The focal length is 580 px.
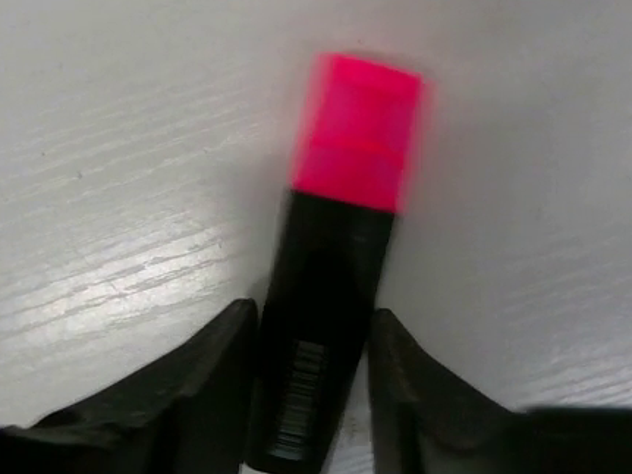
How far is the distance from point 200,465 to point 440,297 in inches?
3.05

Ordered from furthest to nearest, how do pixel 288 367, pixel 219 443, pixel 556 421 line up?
pixel 288 367
pixel 219 443
pixel 556 421

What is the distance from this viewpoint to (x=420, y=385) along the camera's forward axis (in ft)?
0.30

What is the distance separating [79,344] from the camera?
5.96 inches

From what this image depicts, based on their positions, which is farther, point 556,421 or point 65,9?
point 65,9

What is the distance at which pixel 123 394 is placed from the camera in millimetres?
87

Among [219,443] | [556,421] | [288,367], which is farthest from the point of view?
[288,367]

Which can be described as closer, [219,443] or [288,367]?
[219,443]

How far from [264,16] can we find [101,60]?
4.1 cm

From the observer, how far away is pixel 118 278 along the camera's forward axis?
0.15 meters

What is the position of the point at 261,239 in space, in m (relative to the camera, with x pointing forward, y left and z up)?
(0.147, 0.014, -0.001)

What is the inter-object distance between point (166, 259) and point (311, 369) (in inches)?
1.83

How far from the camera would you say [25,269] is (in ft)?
0.49

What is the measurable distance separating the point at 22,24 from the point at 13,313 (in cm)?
7.2

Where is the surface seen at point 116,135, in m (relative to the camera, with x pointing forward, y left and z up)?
(0.145, 0.049, 0.025)

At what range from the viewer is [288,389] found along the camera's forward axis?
13.8 cm

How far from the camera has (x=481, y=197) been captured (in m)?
0.14

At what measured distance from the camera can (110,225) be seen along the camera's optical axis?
147 mm

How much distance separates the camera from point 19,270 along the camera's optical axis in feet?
0.49

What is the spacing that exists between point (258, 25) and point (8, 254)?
3.38 inches

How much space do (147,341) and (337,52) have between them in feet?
0.29

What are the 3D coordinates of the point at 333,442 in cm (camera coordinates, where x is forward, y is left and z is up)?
(14.7, -0.5, -5.3)
